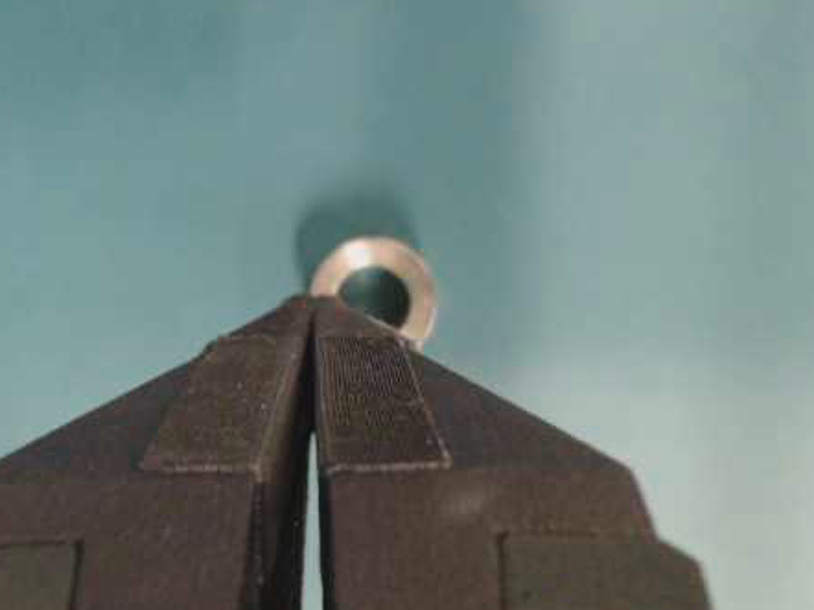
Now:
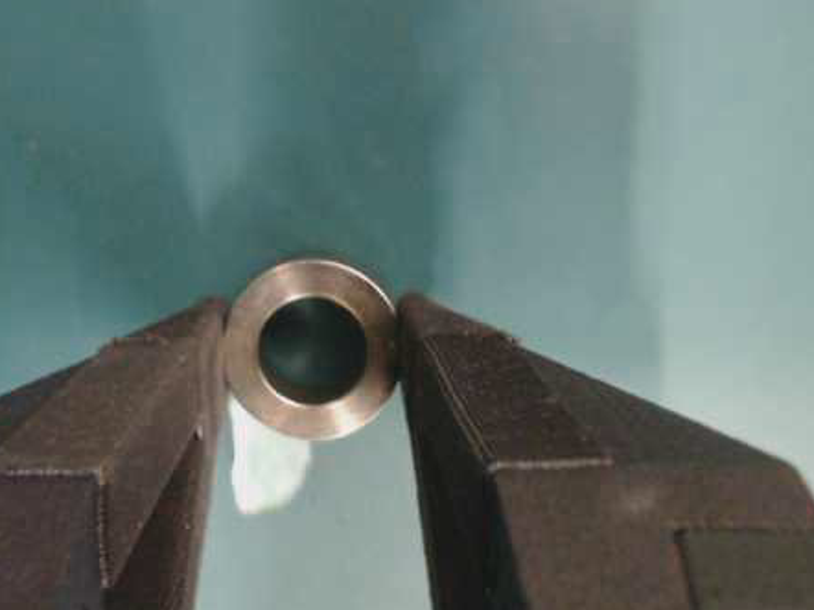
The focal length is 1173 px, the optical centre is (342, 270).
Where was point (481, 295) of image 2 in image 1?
[492, 275]
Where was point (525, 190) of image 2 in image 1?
[527, 200]
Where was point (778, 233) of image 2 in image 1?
[708, 238]
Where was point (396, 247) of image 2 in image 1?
[432, 237]
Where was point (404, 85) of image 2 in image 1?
[443, 121]
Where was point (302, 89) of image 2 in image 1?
[370, 121]
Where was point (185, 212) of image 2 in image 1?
[281, 206]
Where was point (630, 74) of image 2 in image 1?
[605, 120]
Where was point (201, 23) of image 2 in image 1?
[300, 71]
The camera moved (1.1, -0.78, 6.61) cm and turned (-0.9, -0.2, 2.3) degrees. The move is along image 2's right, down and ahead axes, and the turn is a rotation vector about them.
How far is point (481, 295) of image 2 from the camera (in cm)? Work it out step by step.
Same point in image 1: (492, 275)
Lens distortion: small
With the camera's turn undone = (492, 275) rotated by (0.9, 0.2, -2.3) degrees = (496, 250)
Disparity in y = 250 - 295 = -45 px
Pixels from centre = 250 - 270 = -20 px
Depth = (focal length · move down - pixels from centre · move ahead) / disparity = (1173 · (-0.78) - (-20) · 6.61) / (-45) = (-914.94 - (-132.2)) / (-45) = -782.74 / (-45) = 17.4 cm
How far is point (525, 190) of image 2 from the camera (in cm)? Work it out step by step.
Same point in image 1: (527, 200)
Lens distortion: small
With the camera's turn undone = (527, 200) rotated by (0.9, 0.2, -2.3) degrees = (528, 174)
Disparity in y = 174 - 190 = -16 px
Pixels from centre = 174 - 270 = -96 px
Depth = (focal length · move down - pixels from centre · move ahead) / disparity = (1173 · (-0.78) - (-96) · 6.61) / (-16) = (-914.94 - (-634.56)) / (-16) = -280.38 / (-16) = 17.5 cm
